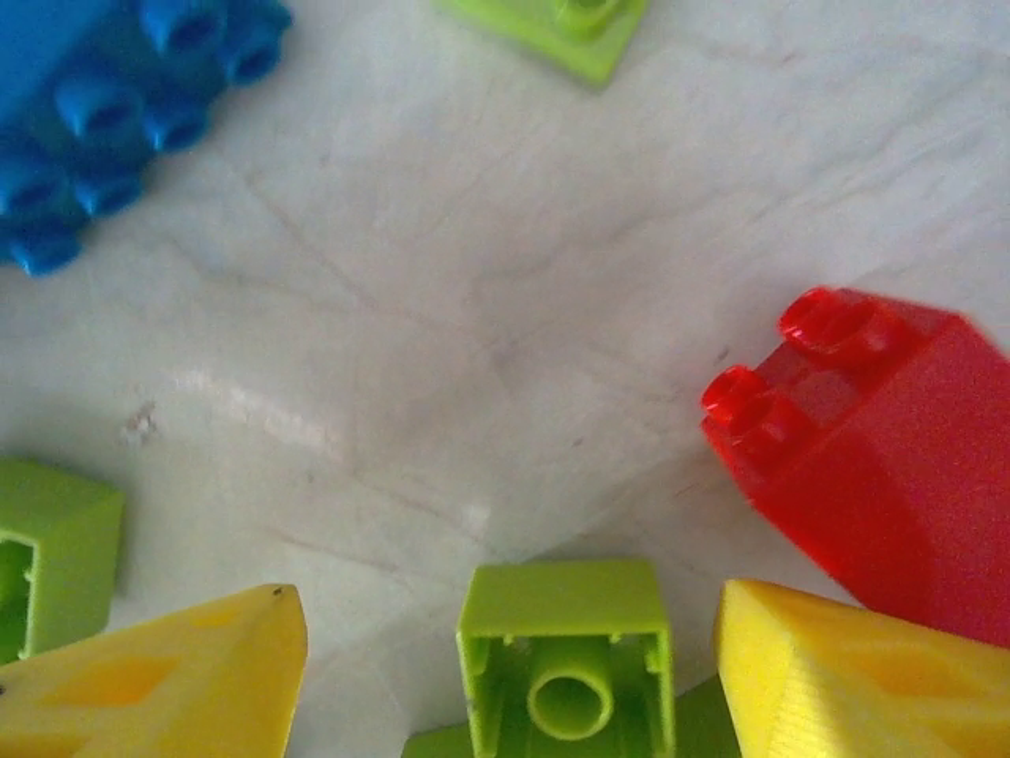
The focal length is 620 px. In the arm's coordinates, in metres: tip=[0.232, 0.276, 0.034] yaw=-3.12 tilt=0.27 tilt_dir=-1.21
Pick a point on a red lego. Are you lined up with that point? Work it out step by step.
Red lego: at (884, 458)
Where the gripper would land: (510, 595)
Error right in the image ≈ 0.046 m
Error up in the image ≈ 0.029 m
Image right, in the arm's axes = (cos(yaw), sin(yaw)) = (cos(-3.12), sin(-3.12)) = (-1.000, -0.022)
Image up, in the arm's axes = (-sin(yaw), cos(yaw)) = (0.022, -1.000)
Move = error right · image right + error up · image up = 0.046 · (-1.000, -0.022) + 0.029 · (0.022, -1.000) = (-0.045, -0.030) m
New position = tip + move = (0.232, 0.276) + (-0.045, -0.030) = (0.187, 0.246) m
Length of the move = √((-0.045)² + (-0.030)²) = 0.054 m
Lined up (within 0.02 m)? 0.054 ≥ 0.02, so no
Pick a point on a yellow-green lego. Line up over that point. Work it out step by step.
Yellow-green lego: at (567, 654)
Where the gripper would land: (510, 595)
Error right in the image ≈ 0.009 m
Error up in the image ≈ -0.008 m
Image right, in the arm's axes = (cos(yaw), sin(yaw)) = (cos(-3.12), sin(-3.12)) = (-1.000, -0.022)
Image up, in the arm's axes = (-sin(yaw), cos(yaw)) = (0.022, -1.000)
Move = error right · image right + error up · image up = 0.009 · (-1.000, -0.022) + (-0.008) · (0.022, -1.000) = (-0.009, 0.008) m
New position = tip + move = (0.232, 0.276) + (-0.009, 0.008) = (0.223, 0.284) m
Length of the move = √((-0.009)² + 0.008²) = 0.012 m
Lined up before moving (within 0.02 m)? 0.012 < 0.02, so yes
